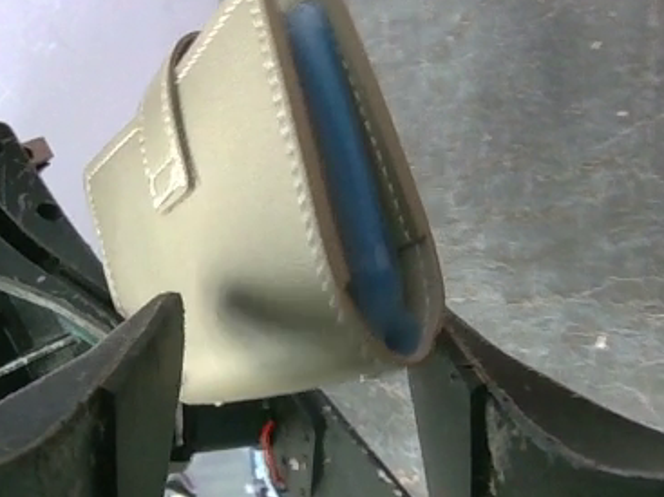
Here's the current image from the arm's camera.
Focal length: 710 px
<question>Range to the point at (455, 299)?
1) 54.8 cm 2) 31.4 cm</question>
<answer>2) 31.4 cm</answer>
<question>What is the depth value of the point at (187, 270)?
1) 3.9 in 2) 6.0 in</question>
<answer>2) 6.0 in</answer>
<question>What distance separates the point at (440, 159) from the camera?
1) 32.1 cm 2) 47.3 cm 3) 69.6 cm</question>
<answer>1) 32.1 cm</answer>
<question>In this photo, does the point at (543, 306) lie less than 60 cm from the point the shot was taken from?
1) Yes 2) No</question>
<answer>1) Yes</answer>
